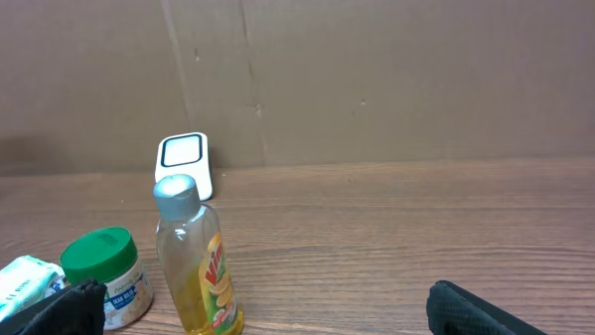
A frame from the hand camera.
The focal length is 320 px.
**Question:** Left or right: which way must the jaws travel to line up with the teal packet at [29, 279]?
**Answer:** Hmm, left.

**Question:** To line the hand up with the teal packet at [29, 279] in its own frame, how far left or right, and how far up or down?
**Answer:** Move the gripper 24.3 centimetres to the left and 15.2 centimetres down.

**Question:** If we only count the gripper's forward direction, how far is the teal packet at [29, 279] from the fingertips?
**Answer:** Something like 17.1 centimetres.

